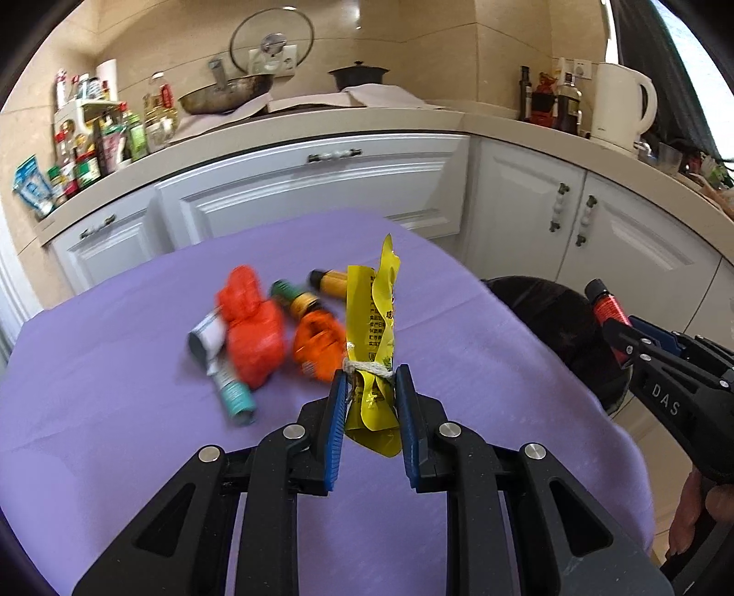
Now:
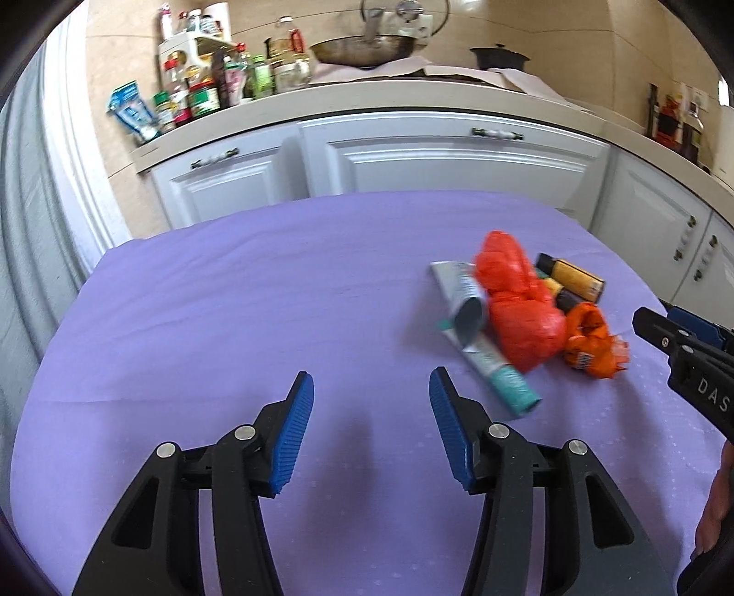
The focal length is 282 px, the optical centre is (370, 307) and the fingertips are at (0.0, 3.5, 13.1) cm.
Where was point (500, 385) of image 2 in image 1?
[224, 400]
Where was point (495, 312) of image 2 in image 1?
[228, 337]
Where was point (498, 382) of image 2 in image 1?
[223, 397]
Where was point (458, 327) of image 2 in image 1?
[196, 355]
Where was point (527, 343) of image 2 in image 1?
[239, 361]
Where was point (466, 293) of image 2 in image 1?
[194, 328]
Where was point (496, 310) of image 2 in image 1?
[229, 335]
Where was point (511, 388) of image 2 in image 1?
[229, 400]
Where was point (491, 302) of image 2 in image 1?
[227, 330]
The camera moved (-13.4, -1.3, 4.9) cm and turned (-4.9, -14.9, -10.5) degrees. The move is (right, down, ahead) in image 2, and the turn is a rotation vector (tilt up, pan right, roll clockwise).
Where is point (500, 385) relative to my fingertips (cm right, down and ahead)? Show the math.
Same point in image 1: (224, 400)
Lens distortion: too large to triangulate
Depth ≈ 14.3 cm
Right of the camera ≈ 7.4 cm
Down from the camera ≈ 4.4 cm
From the fingertips = (right, down, depth) - fingertips = (7.4, 4.4, 14.3) - (0.0, 3.5, 13.1) = (7.4, 0.9, 1.2) cm
If I closed now, would that point be between the fingertips? no
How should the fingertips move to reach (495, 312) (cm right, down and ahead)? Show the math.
Same point in image 1: (228, 337)
Lens distortion: too large to triangulate
Depth ≈ 16.5 cm
Right of the camera ≈ 7.8 cm
Down from the camera ≈ 0.3 cm
From the fingertips = (right, down, depth) - fingertips = (7.8, 0.3, 16.5) - (0.0, 3.5, 13.1) = (7.8, -3.2, 3.4) cm
If I closed now, would that point be between the fingertips? no
